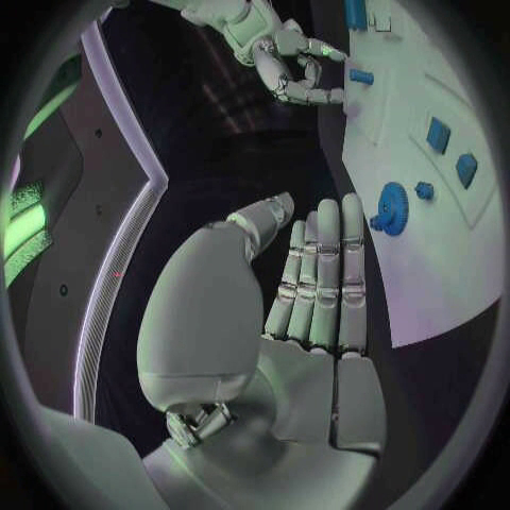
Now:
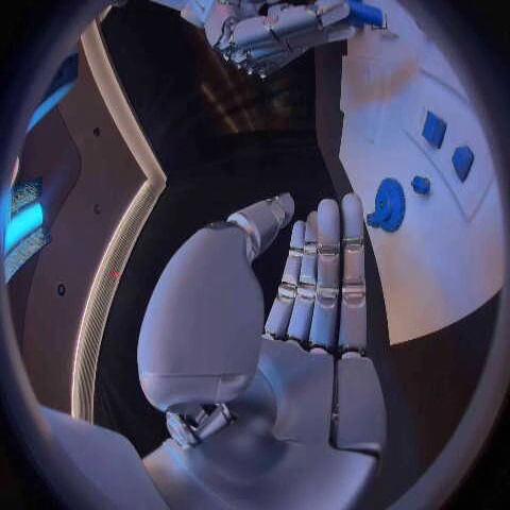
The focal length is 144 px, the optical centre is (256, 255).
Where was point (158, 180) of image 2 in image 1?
[160, 180]
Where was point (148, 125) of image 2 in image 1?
[149, 126]
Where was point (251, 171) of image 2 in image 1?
[253, 172]
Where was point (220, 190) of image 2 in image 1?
[222, 191]
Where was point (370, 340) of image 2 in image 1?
[370, 340]
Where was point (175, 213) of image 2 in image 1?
[177, 213]
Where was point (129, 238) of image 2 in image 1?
[131, 239]
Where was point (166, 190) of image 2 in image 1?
[168, 191]
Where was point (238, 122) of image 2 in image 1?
[240, 123]
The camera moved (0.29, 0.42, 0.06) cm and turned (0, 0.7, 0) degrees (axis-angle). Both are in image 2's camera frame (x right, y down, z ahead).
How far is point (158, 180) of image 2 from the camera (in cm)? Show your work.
In image 1: (160, 180)
Lens distortion: too large to triangulate
Estimated depth ≈ 126.4 cm
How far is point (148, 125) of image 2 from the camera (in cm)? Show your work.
In image 1: (149, 126)
Lens distortion: too large to triangulate
Estimated depth ≈ 103.8 cm
